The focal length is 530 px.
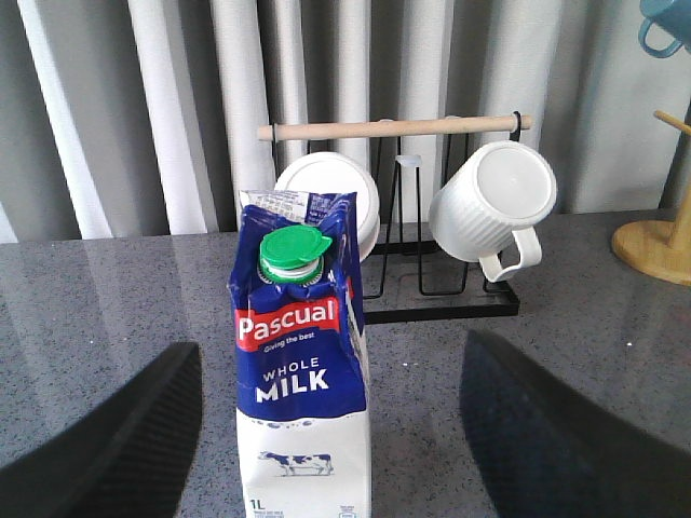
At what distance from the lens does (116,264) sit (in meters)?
0.598

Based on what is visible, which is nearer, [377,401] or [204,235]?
[377,401]

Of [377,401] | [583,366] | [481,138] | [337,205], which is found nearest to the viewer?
[337,205]

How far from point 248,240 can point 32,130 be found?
0.493 metres

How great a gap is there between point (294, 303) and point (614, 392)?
311 millimetres

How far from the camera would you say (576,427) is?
7.6cm

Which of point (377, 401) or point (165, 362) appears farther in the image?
point (377, 401)

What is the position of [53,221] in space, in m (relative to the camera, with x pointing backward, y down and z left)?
(-0.664, -0.017, 0.364)

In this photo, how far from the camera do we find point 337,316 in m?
0.248

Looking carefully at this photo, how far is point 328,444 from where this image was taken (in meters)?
0.274

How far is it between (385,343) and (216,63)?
363 millimetres

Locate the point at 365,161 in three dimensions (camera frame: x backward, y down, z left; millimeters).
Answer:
(-600, -84, -22)

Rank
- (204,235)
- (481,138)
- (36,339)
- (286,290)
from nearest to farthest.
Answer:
(286,290)
(36,339)
(481,138)
(204,235)

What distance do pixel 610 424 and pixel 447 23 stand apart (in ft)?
1.821

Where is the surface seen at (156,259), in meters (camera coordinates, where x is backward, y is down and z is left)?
(-0.609, 0.028, 0.218)

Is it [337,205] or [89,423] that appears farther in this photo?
[337,205]

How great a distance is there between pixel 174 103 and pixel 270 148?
11.2 cm

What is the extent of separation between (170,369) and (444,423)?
34.1 cm

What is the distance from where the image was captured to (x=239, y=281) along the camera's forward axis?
0.240m

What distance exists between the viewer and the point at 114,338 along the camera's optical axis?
19.21 inches

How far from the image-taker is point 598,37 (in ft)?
2.034

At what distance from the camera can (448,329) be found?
49.3 cm

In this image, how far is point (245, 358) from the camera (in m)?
0.242
